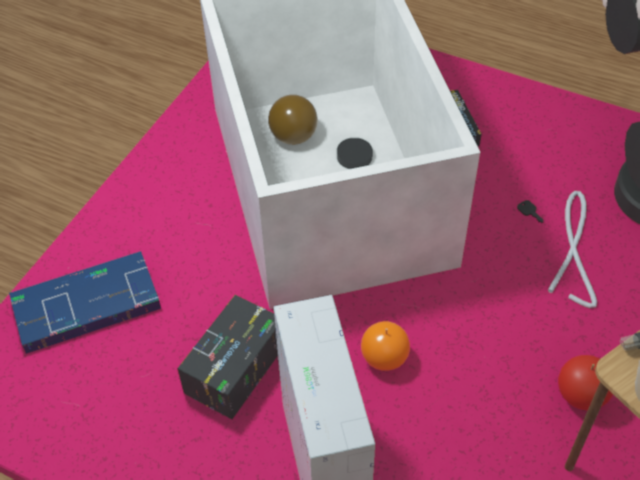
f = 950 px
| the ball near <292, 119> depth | 1.35 m |
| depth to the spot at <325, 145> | 1.41 m |
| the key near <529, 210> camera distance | 1.32 m |
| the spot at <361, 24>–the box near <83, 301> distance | 0.56 m |
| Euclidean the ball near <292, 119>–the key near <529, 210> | 0.36 m |
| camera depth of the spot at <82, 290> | 1.23 m |
